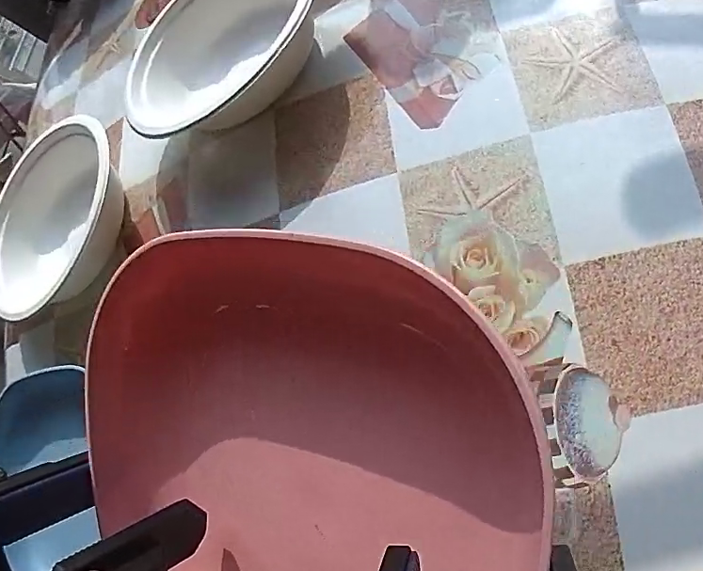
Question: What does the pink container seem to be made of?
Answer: Plastic

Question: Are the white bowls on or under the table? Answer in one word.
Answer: On

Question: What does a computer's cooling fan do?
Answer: It moves air to carry heat away from the computer's components.

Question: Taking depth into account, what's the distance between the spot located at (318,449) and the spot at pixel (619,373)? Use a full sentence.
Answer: Measured in 3D, the distance from the spot located at (318,449) to the spot at pixel (619,373) is 0.121 metres.

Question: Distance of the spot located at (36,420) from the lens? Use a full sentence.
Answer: The spot located at (36,420) sits 0.313 metres from the camera.

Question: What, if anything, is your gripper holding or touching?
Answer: Seemingly the pink container

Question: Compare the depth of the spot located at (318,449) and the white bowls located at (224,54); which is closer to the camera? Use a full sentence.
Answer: Looking at the spot located at (318,449) and the white bowls located at (224,54), the camera sits closer to the spot located at (318,449).

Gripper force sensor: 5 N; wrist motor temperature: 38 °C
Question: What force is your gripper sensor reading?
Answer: 5 N

